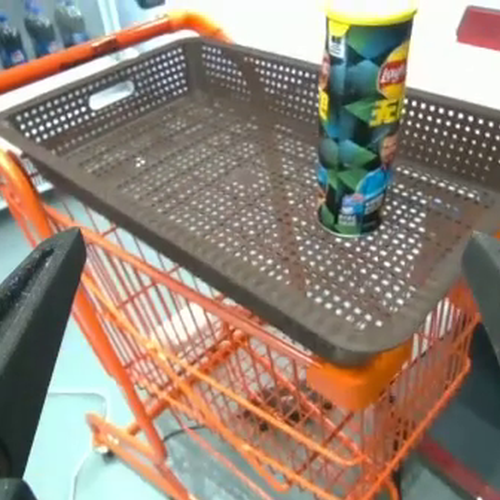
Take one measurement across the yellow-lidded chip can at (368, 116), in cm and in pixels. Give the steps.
Actual span ≈ 6.8 cm
Edges: (318, 111), (398, 120)
Apparent span = √((398 - 318)² + (120 - 111)²) = 81 px
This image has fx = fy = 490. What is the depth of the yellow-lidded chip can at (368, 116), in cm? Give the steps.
Distance = focal length × actual span / apparent span = 490 × 6.8 / 81 = 41.1 cm
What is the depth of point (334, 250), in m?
0.499
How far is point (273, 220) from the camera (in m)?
0.541
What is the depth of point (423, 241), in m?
0.490
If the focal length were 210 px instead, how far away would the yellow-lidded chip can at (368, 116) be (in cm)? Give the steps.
Distance = focal length × actual span / apparent span = 210 × 6.8 / 81 = 17.6 cm
